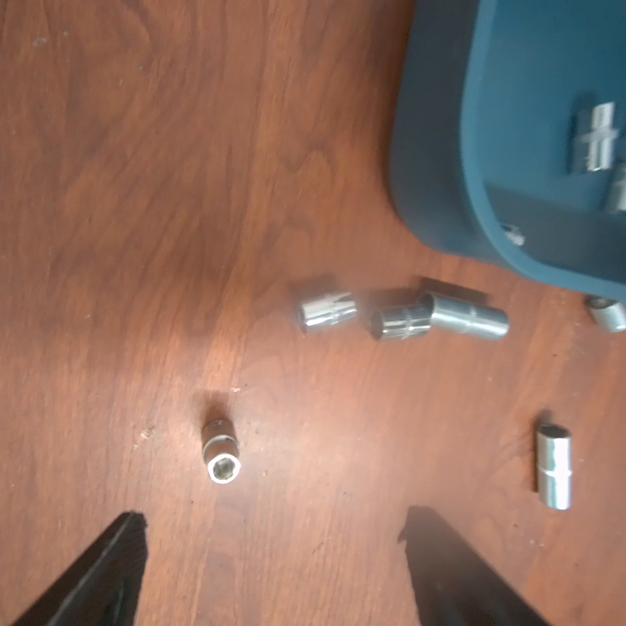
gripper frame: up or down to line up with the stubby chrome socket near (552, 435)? down
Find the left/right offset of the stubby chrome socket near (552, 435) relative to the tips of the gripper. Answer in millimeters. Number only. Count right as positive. +167
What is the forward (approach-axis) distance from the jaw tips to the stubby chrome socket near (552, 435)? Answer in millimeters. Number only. 99
